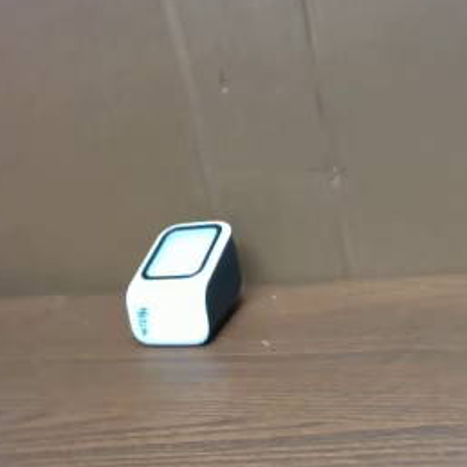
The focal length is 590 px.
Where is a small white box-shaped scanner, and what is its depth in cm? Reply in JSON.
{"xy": [183, 294], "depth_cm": 56.2}
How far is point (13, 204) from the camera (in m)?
0.777
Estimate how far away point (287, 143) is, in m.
0.620
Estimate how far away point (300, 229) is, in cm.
66.0
